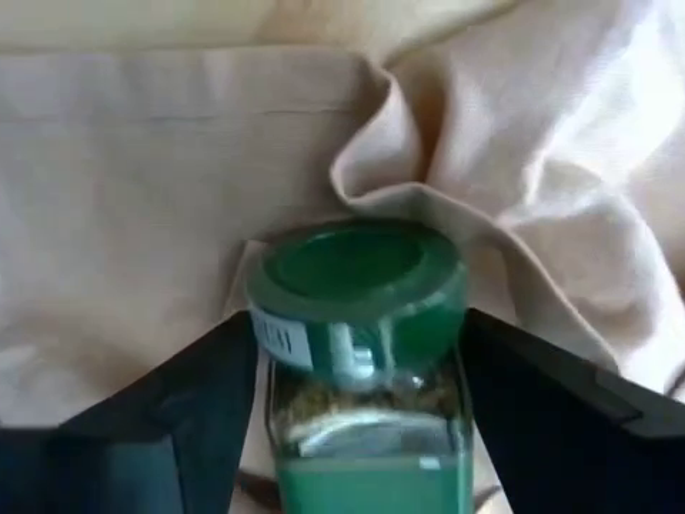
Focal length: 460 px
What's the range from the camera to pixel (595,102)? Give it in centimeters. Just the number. 10.1
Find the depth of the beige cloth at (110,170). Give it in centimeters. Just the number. 10.1
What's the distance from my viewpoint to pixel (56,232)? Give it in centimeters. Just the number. 10.6
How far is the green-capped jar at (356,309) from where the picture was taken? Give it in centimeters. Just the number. 8.0
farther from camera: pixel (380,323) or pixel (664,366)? pixel (664,366)
